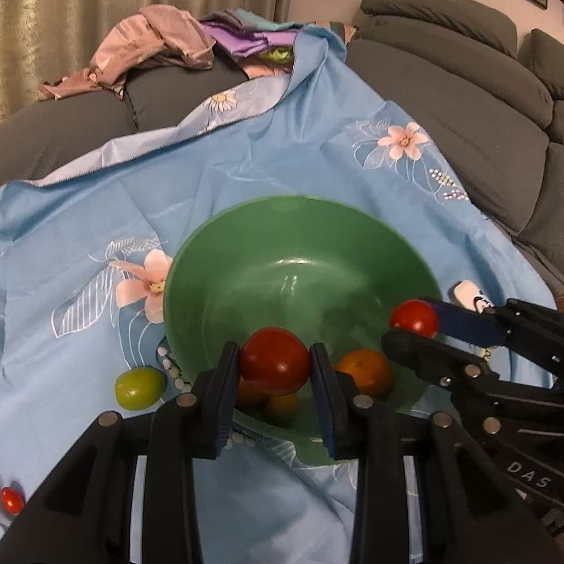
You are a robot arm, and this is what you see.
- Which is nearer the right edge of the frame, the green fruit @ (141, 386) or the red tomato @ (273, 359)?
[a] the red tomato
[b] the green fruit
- [a] the red tomato
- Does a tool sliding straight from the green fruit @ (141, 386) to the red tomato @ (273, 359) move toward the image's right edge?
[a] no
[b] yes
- [b] yes
